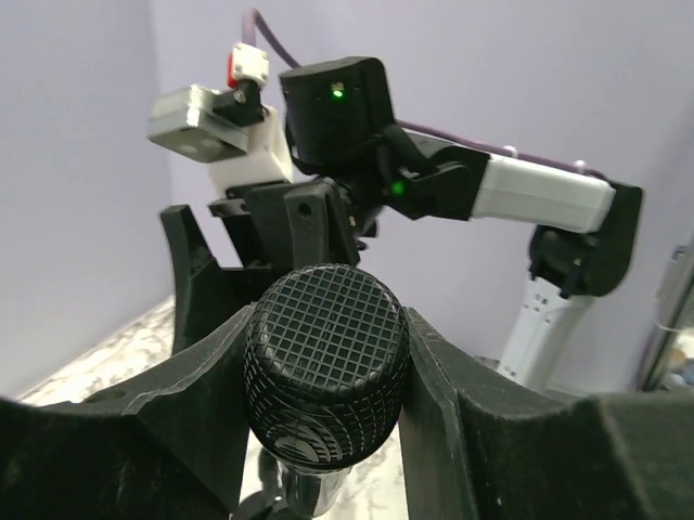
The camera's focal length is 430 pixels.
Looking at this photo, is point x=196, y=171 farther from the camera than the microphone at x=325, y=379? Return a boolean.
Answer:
true
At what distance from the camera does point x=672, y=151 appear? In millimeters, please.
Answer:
650
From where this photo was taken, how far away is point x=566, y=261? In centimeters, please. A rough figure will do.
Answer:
47
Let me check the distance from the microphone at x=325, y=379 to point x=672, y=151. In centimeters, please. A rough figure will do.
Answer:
78
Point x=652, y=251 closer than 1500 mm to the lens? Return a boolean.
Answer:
true
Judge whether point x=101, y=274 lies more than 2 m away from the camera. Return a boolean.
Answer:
false
